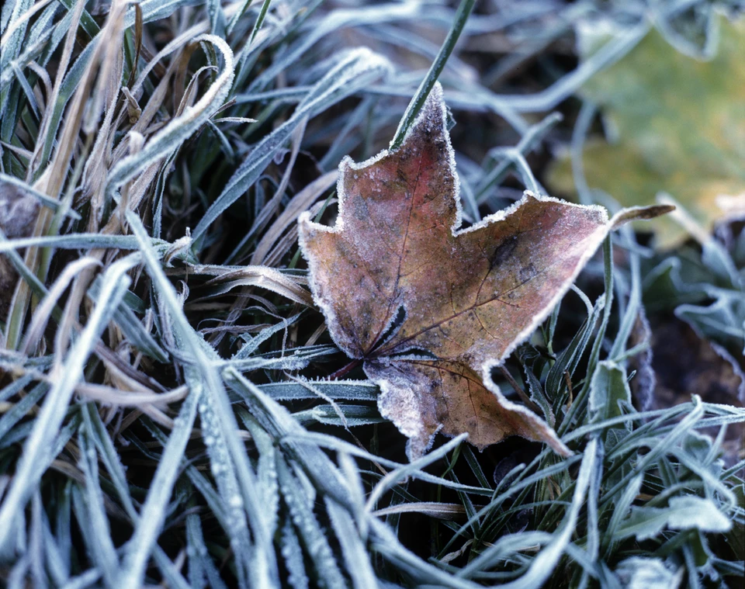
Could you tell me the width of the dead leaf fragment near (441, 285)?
Somewhere near 75 mm.
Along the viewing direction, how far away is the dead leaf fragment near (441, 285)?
It's about 202 mm away.
